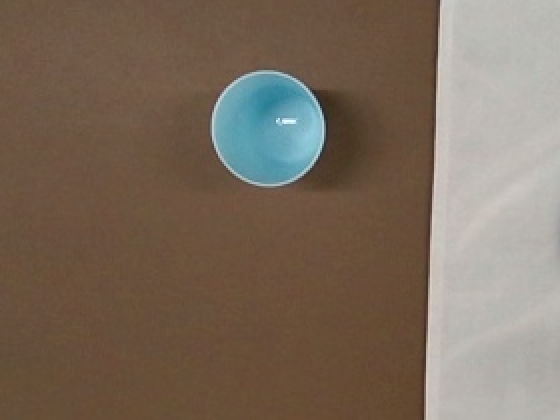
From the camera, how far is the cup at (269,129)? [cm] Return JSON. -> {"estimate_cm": 61.2}
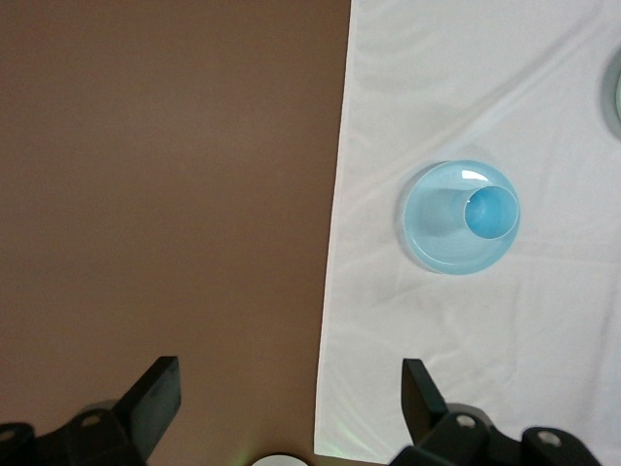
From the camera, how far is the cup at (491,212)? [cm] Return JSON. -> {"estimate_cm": 58.7}
